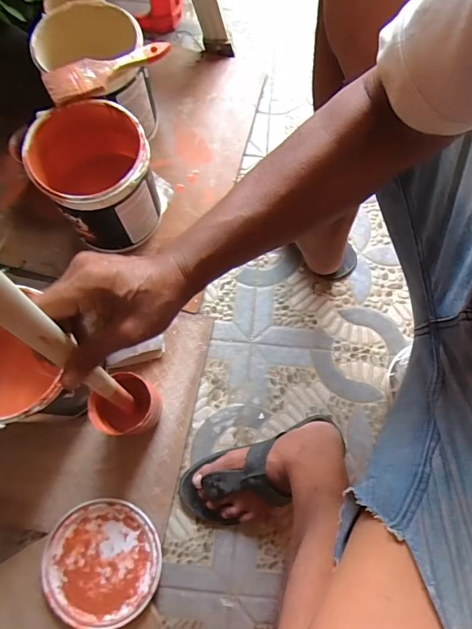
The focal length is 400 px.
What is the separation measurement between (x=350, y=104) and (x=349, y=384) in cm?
49.3

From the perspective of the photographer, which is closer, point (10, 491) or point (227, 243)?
point (227, 243)

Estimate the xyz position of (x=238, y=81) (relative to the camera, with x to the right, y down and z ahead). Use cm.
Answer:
(0.6, -50.8, 86.5)

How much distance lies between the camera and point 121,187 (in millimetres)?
587

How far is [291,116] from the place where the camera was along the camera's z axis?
33.64 inches

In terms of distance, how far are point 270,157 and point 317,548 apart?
374 millimetres

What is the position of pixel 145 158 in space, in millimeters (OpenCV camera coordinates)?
(-138, -239, 606)

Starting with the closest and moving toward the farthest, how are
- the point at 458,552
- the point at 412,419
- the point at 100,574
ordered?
the point at 458,552 < the point at 412,419 < the point at 100,574

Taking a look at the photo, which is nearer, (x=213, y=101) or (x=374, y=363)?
(x=374, y=363)

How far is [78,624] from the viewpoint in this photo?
580 mm

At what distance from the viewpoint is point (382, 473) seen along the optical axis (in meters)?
0.360

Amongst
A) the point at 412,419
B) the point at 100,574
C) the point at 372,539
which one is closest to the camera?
the point at 372,539

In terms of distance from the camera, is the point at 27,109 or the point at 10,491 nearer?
the point at 10,491

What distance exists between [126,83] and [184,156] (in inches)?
6.80

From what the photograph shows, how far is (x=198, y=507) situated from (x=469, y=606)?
0.437 m

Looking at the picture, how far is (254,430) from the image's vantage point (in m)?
0.678

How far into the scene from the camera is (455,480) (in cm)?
32.8

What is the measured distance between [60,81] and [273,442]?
0.652 metres

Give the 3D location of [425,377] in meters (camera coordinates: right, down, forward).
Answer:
(0.198, 0.066, 0.415)

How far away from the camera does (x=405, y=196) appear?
17.20 inches

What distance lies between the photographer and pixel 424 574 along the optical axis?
0.281 metres

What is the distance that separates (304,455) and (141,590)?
0.325m

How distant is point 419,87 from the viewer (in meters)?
0.268
